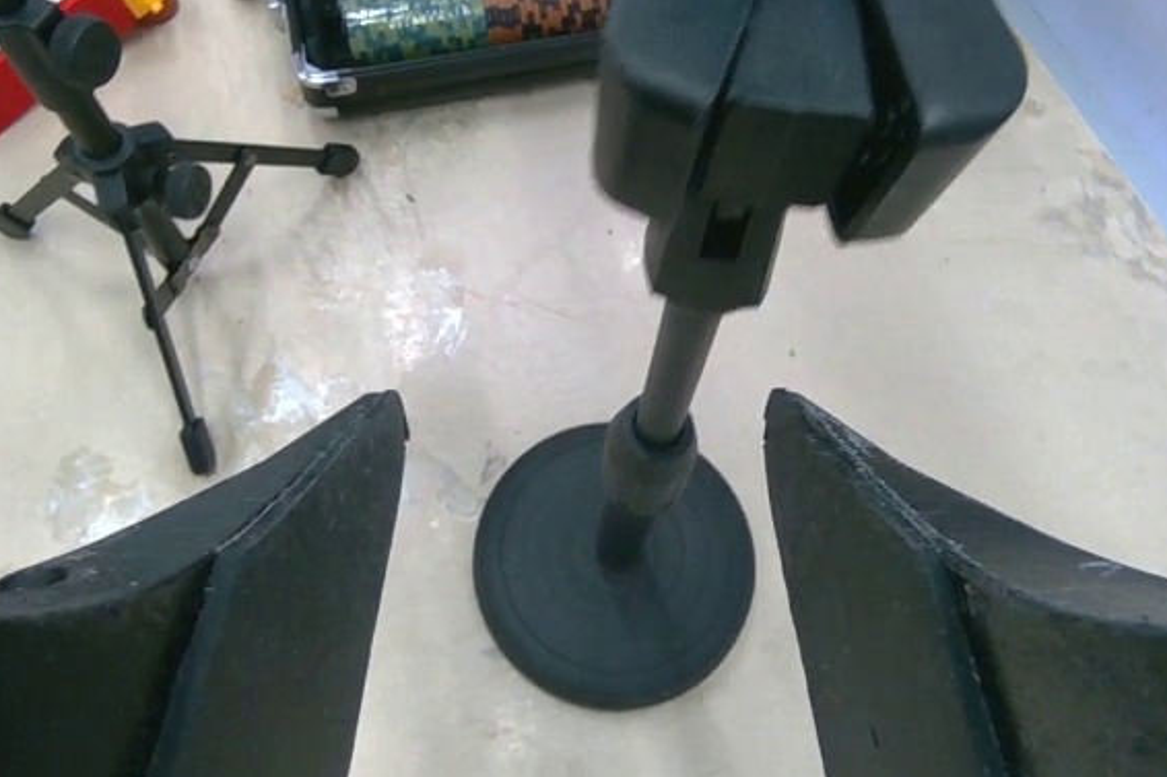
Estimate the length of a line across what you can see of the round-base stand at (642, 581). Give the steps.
Actual size: about 10.7 cm
Edges: (478, 527), (746, 616)
Apparent size = sqrt((746 - 478)^2 + (616 - 527)^2) = 282 px
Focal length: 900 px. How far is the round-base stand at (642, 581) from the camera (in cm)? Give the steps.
Depth = focal length * actual size / apparent size = 900 * 10.7 / 282 = 34.1 cm
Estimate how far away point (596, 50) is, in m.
0.453
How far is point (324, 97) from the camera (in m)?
0.431
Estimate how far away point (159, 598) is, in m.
0.064
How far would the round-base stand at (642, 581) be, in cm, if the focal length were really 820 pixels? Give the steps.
Depth = focal length * actual size / apparent size = 820 * 10.7 / 282 = 31.1 cm
